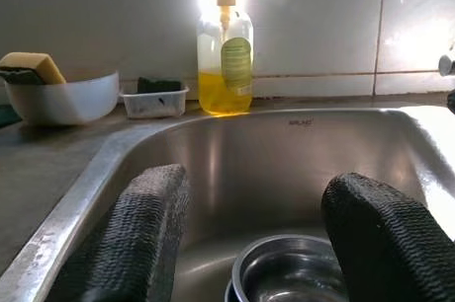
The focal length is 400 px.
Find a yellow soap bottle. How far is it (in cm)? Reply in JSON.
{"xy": [225, 28], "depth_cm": 48.5}
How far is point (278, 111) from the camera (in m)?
0.529
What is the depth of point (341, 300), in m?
0.401
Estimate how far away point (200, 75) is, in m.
0.511
